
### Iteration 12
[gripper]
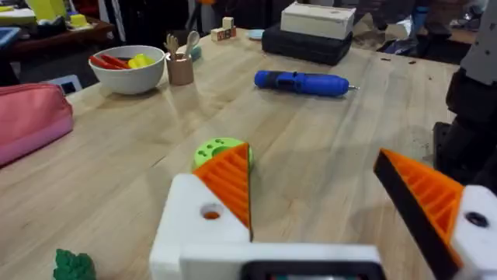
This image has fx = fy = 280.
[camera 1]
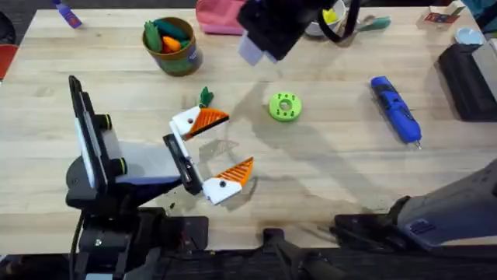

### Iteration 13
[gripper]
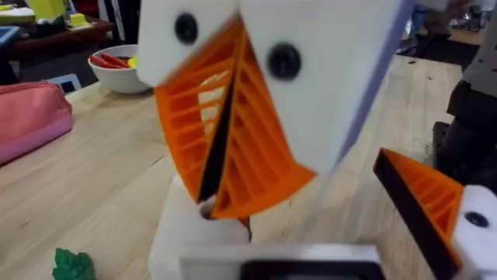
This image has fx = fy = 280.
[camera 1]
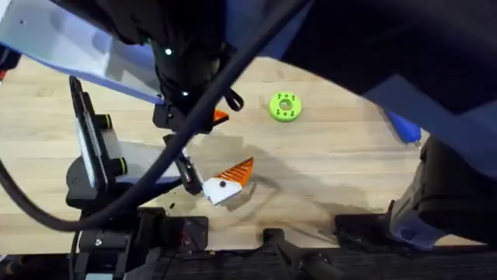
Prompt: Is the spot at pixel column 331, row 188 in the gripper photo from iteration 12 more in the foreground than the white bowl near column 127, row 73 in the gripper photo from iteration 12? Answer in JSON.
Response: {"value": true}

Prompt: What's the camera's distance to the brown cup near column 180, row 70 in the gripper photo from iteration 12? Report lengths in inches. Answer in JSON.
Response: {"value_in": 25.1}

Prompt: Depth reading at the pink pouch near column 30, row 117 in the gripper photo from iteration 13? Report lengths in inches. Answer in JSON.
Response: {"value_in": 17.4}

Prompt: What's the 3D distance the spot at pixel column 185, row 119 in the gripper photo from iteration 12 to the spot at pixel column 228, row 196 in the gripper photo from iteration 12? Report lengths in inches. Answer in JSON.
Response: {"value_in": 16.3}

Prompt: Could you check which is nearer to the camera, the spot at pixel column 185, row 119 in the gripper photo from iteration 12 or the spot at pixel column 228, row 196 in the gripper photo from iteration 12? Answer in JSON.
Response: {"value": "spot at pixel column 228, row 196 in the gripper photo from iteration 12"}

